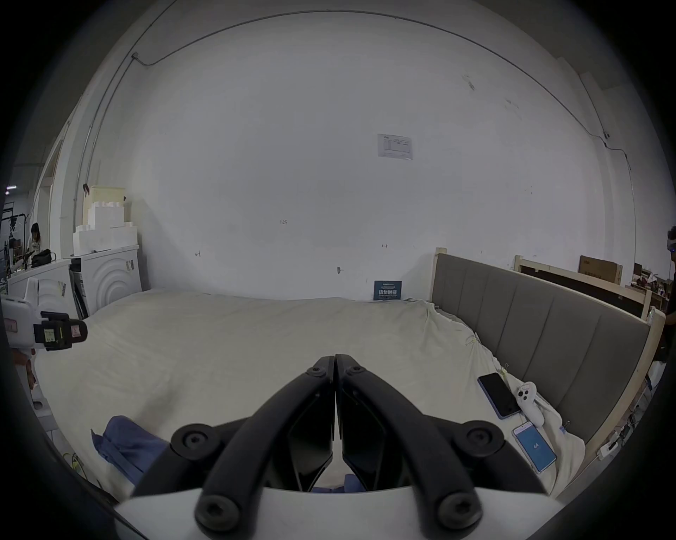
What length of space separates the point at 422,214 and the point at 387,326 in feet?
2.413

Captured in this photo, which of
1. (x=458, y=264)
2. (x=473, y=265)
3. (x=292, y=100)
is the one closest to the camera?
(x=473, y=265)

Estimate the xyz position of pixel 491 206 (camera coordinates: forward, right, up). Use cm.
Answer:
(111.7, 110.0, 46.4)

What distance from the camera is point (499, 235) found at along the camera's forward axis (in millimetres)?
1158

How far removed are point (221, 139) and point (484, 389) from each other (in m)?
1.824

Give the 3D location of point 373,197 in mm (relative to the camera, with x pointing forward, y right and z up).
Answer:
(1119, 207, 432)

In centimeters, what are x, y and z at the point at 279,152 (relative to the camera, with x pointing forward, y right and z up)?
(105.7, -35.9, 72.3)

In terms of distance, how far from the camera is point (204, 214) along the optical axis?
44.01 inches

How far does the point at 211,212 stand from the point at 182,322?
759 millimetres

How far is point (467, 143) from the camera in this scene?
40.70 inches

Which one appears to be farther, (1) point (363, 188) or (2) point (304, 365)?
(1) point (363, 188)

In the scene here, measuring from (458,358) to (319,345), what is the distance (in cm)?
48.4

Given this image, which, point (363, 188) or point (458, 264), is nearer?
point (458, 264)

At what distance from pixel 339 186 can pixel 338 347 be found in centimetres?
87.9

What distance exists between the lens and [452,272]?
0.891 metres

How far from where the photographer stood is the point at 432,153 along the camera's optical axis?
1.059 meters

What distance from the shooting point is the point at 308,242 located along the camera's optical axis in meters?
1.164

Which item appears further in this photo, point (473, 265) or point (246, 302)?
point (246, 302)

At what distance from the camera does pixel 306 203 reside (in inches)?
44.15

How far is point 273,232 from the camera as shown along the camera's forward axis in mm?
1150

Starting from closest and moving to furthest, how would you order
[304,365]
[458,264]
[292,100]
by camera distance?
[304,365], [458,264], [292,100]

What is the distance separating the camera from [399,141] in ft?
3.439

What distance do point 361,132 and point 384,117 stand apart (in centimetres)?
20.2
